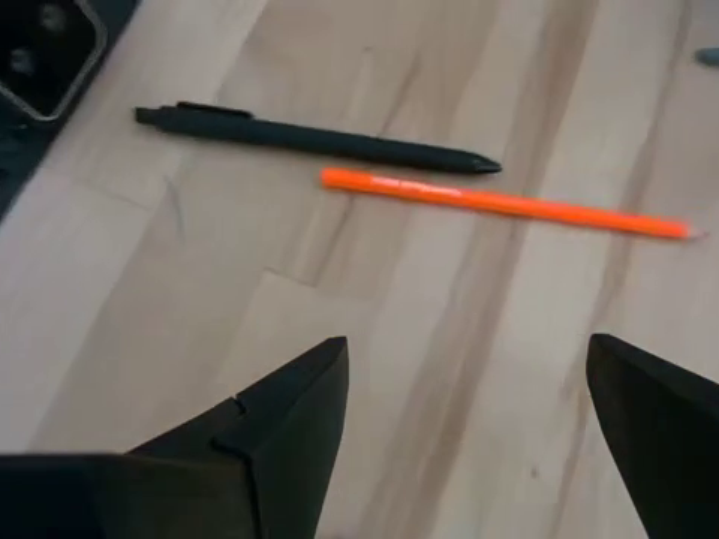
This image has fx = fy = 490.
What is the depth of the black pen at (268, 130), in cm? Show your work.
Actual size: about 14.6 cm
Opposite edges: (135, 111), (499, 164)
Size in pixels = sqrt((499 - 135)^2 + (164 - 111)^2) = 368 px
Distance from the camera = focal length * actual size / size in pixels = 490 * 14.6 / 368 = 19.4 cm
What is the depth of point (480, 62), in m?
0.220
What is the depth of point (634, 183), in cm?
22.1
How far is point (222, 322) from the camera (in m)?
0.178
